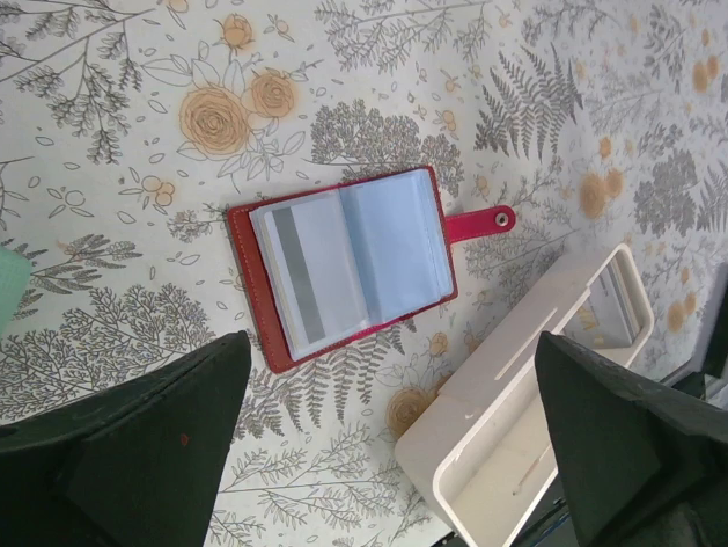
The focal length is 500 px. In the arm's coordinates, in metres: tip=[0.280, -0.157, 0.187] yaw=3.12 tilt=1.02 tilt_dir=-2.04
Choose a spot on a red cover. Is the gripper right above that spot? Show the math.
Red cover: at (493, 220)
Spot straight below the gripper: (225, 315)
Gap right in the picture ≈ 0.196 m
Gap up in the picture ≈ 0.068 m
Picture right, in the arm's axes = (cos(yaw), sin(yaw)) = (cos(3.12), sin(3.12)) = (-1.000, 0.022)
Picture up, in the arm's axes = (-sin(yaw), cos(yaw)) = (-0.022, -1.000)
Move = gap right × picture right + gap up × picture up = 0.196 × (-1.000, 0.022) + 0.068 × (-0.022, -1.000) = (-0.197, -0.064) m
New position = tip + move = (0.280, -0.157) + (-0.197, -0.064) = (0.083, -0.221) m
Length of the move = √((-0.197)² + (-0.064)²) = 0.207 m
Lined up (within 0.02 m)? 0.207 ≥ 0.02, so no
